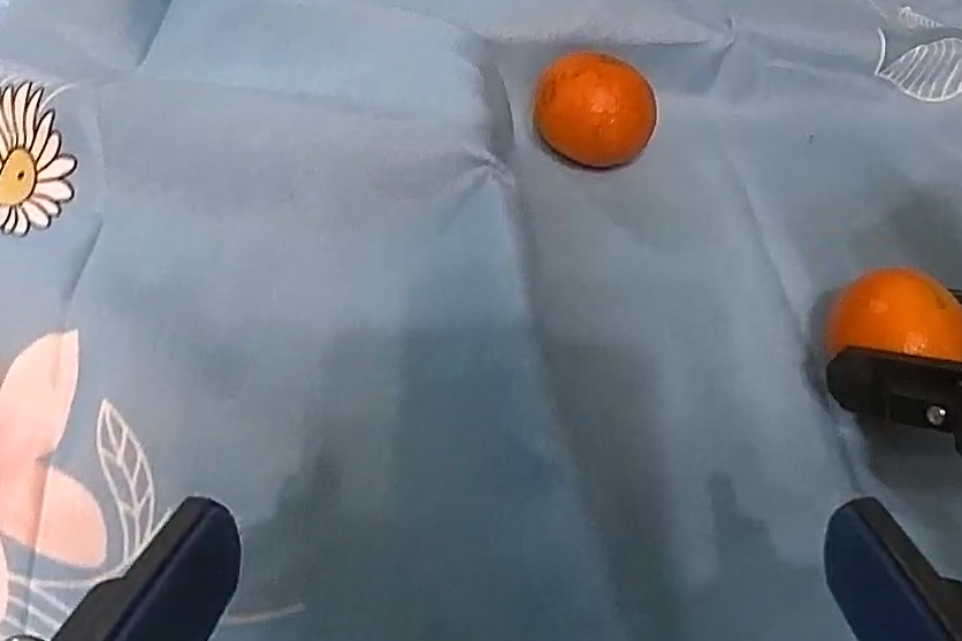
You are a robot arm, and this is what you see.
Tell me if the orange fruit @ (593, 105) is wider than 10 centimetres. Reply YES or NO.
NO
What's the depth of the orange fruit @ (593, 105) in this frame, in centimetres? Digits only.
22.2
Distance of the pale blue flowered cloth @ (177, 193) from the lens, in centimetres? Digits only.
20.0
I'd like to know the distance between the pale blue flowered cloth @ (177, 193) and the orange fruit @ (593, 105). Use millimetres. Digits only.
136
